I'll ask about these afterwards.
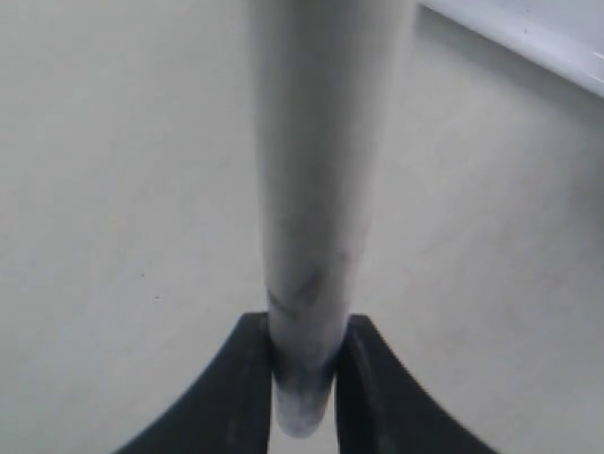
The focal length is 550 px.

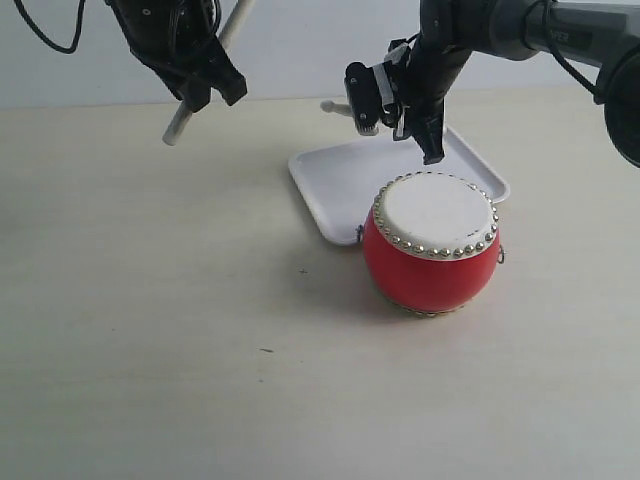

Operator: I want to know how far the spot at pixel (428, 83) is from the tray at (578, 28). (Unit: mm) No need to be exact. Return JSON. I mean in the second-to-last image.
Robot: {"answer_mm": 73}
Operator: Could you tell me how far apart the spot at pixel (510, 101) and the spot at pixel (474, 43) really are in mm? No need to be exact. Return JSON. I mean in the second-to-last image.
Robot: {"answer_mm": 35}
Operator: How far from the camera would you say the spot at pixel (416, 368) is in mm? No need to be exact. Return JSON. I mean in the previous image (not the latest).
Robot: {"answer_mm": 310}
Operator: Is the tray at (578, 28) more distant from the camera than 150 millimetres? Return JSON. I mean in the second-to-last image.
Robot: {"answer": true}
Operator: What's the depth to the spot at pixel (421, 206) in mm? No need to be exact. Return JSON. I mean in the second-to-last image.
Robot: {"answer_mm": 298}
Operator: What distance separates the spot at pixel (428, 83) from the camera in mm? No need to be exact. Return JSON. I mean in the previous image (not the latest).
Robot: {"answer_mm": 289}
